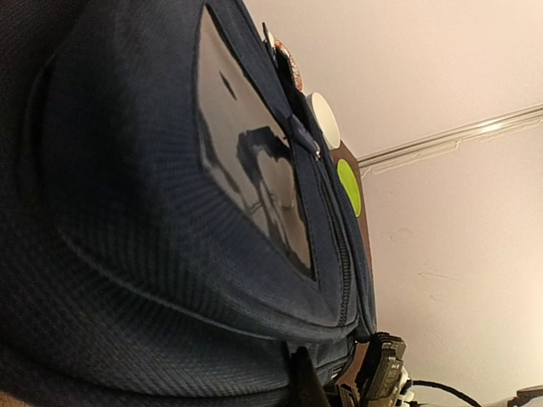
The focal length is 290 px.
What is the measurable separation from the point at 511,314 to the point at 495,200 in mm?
336

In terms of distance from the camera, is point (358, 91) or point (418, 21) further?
point (358, 91)

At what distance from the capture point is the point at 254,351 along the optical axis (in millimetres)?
75

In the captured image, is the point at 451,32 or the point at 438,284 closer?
the point at 451,32

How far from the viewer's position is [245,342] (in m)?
0.074

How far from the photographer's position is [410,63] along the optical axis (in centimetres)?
59.0

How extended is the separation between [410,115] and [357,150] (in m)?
0.224

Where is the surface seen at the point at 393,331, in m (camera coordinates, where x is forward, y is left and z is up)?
(0.727, -0.356, -0.372)

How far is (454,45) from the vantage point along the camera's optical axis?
0.520m

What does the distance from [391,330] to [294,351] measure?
79.6 centimetres

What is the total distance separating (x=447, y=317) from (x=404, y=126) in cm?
58.3

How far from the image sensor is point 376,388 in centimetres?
18.4

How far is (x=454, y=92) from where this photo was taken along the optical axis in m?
0.657

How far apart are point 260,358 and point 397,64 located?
71.8 centimetres

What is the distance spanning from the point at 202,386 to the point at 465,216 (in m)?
0.890

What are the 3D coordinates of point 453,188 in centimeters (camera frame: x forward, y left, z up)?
(77.2, -56.7, 5.0)

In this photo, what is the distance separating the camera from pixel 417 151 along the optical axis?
0.874 m

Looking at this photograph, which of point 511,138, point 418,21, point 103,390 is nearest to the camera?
point 103,390

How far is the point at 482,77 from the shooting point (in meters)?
0.591

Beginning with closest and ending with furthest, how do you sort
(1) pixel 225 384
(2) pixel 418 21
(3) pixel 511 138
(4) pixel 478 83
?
1. (1) pixel 225 384
2. (2) pixel 418 21
3. (4) pixel 478 83
4. (3) pixel 511 138

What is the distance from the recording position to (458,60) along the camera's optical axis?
555 millimetres

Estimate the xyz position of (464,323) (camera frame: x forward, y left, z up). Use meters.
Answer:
(0.615, -0.528, -0.325)

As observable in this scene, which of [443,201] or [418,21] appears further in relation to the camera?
[443,201]
